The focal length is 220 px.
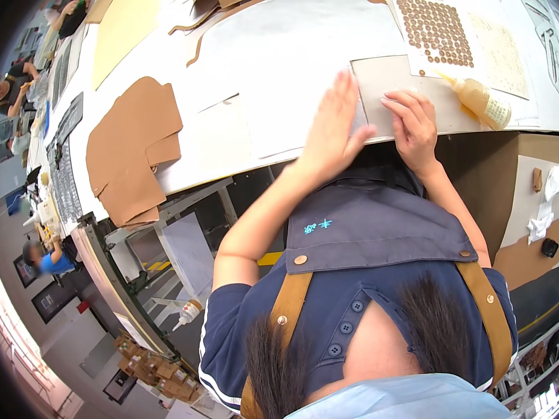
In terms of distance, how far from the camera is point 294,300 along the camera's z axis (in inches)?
8.32

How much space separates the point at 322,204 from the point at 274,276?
13.6 cm

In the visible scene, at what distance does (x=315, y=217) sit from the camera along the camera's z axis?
0.29 m

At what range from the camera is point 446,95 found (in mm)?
246

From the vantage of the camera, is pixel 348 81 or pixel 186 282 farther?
pixel 186 282

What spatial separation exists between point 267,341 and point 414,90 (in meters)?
0.41

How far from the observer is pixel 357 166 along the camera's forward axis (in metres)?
0.43

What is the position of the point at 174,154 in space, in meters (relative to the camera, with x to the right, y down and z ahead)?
(-0.229, -0.117, 0.413)

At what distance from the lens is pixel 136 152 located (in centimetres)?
42.4

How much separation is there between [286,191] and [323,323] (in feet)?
0.62

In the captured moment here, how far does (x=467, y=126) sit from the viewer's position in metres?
0.25

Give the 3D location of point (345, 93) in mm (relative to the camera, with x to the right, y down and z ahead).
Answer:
(88, -162, 258)

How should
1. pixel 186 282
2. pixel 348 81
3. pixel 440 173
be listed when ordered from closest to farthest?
pixel 348 81 → pixel 440 173 → pixel 186 282

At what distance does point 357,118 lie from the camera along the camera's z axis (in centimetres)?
31.0

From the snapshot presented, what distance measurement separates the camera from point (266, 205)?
33.2cm

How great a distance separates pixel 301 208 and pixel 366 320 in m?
0.21

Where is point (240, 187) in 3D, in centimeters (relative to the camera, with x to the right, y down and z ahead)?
(-23.0, -12.9, 124.1)

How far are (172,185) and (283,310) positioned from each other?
39.0 centimetres

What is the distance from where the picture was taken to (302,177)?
0.970 ft

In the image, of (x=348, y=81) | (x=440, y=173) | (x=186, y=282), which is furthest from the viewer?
(x=186, y=282)

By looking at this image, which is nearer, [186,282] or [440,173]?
[440,173]

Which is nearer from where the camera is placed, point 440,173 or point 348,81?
point 348,81

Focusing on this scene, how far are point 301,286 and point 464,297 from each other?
7.05 inches
